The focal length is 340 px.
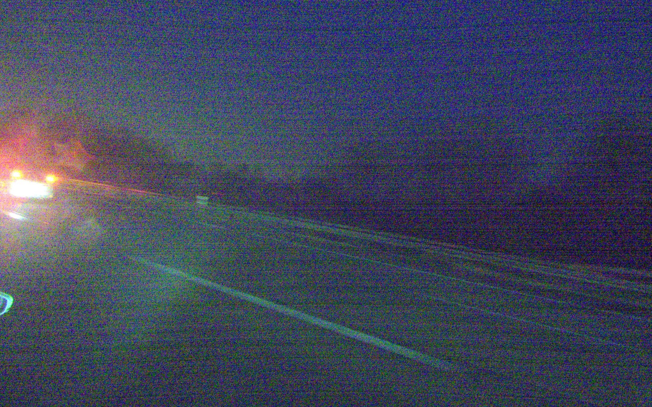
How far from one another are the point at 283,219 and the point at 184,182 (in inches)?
1038

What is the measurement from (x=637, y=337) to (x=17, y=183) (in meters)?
20.2

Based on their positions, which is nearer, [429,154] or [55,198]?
[55,198]

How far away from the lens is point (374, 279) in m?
8.63

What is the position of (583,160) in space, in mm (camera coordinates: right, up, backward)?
(17229, 3402, -22576)

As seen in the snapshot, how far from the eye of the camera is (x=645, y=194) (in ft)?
58.8

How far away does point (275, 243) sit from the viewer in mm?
13051

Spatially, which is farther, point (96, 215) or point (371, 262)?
point (96, 215)

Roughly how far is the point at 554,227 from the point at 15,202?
25.6m

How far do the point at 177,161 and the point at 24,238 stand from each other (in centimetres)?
3841

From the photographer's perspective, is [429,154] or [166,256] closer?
[166,256]

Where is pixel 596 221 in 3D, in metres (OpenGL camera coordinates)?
(14.39, -0.48, -17.93)

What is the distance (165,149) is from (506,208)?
150ft

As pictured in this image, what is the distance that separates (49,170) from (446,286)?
640 inches

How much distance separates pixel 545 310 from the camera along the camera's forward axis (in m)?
7.85

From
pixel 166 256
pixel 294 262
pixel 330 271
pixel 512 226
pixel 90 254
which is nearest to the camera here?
pixel 90 254

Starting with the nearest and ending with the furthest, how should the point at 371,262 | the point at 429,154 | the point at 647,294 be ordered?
1. the point at 371,262
2. the point at 647,294
3. the point at 429,154

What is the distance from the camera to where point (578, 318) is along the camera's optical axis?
760cm

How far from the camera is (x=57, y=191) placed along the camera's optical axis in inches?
567

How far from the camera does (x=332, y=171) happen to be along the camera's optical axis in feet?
92.4

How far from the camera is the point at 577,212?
1921 cm

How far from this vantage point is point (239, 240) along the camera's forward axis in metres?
12.0

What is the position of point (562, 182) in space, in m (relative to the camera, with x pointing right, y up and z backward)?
(14.68, 1.81, -20.91)
